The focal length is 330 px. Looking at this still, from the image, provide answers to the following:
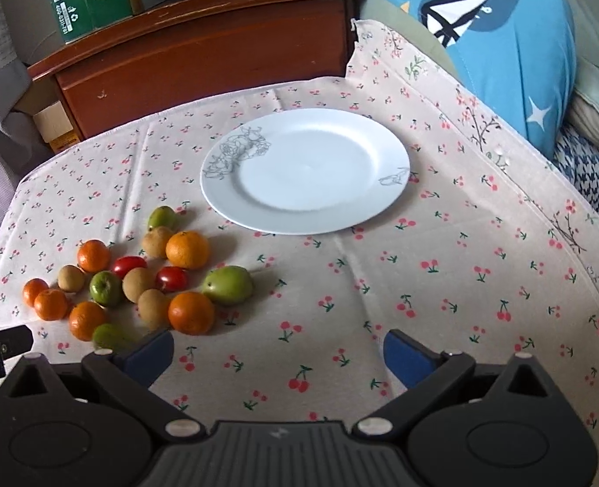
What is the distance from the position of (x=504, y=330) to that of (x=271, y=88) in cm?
42.2

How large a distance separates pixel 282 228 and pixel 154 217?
0.381 ft

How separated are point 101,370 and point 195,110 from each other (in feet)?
1.429

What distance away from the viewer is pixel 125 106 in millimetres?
405

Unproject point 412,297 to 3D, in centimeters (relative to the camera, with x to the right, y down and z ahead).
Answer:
(8.0, 3.7, 21.8)

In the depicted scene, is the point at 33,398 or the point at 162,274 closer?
the point at 33,398

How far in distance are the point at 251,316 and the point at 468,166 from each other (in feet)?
0.774

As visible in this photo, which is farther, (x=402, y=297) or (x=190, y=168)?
(x=190, y=168)

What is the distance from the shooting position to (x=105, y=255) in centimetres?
25.5

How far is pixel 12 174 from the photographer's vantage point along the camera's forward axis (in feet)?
1.459

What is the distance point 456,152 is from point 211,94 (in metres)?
0.346

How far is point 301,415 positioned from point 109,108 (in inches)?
18.65

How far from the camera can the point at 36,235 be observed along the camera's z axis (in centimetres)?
30.2

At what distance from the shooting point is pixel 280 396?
18.1 cm

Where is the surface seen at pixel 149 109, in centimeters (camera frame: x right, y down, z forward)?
(-22.2, -20.4, 42.3)

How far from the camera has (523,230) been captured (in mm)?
233

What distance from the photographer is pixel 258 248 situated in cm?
25.9

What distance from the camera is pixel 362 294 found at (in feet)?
0.735

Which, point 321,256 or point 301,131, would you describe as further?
point 301,131

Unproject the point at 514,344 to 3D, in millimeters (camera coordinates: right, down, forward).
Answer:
(151, 68, 183)

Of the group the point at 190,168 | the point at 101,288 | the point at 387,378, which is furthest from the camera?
the point at 190,168

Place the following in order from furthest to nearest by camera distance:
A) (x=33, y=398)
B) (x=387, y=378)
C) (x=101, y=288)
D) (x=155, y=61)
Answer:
(x=155, y=61) > (x=101, y=288) > (x=387, y=378) > (x=33, y=398)

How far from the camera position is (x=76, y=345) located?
210mm
